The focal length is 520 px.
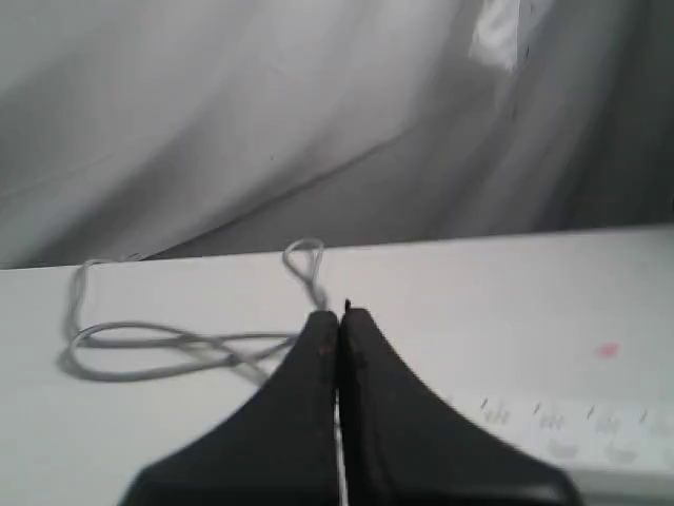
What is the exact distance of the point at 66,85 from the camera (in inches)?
28.78

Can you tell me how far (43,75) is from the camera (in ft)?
2.350

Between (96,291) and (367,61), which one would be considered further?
(367,61)

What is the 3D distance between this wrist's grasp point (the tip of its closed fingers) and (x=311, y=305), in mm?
467

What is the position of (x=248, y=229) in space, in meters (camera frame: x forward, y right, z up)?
(0.909, -0.153, 0.001)

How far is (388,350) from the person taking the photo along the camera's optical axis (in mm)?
96

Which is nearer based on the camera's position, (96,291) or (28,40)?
(96,291)

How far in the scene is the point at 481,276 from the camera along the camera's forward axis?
672mm

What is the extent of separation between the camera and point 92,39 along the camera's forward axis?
2.355 feet

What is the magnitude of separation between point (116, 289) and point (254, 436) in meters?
0.581

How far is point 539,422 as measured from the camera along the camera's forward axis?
0.380 m

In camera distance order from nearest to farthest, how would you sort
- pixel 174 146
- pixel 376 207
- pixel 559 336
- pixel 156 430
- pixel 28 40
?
pixel 156 430 < pixel 559 336 < pixel 28 40 < pixel 174 146 < pixel 376 207

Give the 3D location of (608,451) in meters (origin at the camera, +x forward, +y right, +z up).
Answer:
(0.361, 0.188, -0.153)

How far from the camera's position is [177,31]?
74.9 centimetres

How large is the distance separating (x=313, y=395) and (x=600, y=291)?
2.189 ft

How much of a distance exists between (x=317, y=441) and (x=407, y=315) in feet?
1.694

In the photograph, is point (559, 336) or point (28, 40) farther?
point (28, 40)

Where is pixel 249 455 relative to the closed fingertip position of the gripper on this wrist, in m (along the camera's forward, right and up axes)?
(-0.058, -0.012, 0.005)

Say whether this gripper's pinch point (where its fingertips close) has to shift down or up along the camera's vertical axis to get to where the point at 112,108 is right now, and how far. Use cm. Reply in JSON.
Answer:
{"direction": "up", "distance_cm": 20.9}

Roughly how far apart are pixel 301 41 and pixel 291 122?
0.127 m

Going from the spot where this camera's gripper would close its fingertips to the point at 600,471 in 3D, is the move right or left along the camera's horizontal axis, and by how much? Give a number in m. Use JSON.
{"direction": "right", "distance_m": 0.177}

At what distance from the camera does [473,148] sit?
988 millimetres

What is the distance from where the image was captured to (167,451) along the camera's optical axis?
379 millimetres

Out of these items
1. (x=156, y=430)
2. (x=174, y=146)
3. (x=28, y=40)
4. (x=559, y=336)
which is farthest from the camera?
(x=174, y=146)

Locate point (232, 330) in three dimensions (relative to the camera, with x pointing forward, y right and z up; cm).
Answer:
(52.7, -10.4, -10.2)

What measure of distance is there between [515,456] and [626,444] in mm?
378

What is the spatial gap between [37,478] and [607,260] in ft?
2.355
